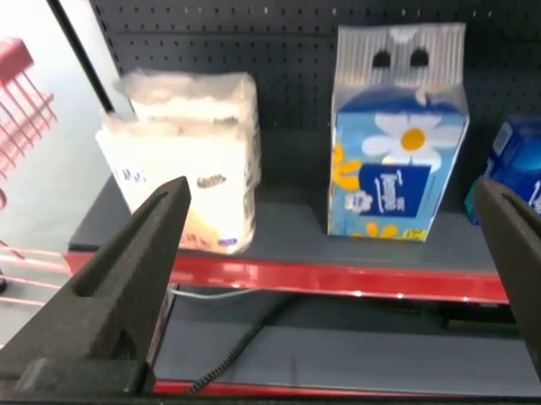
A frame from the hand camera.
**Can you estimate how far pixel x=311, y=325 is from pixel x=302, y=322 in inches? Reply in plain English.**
The vector from pixel x=302, y=322 to pixel x=311, y=325 has a length of 0.9 inches.

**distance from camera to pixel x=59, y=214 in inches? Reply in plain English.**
The camera is separated from pixel x=59, y=214 by 51.3 inches.

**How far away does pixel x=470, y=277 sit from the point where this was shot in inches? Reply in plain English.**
Measured from the camera, pixel x=470, y=277 is 17.9 inches away.

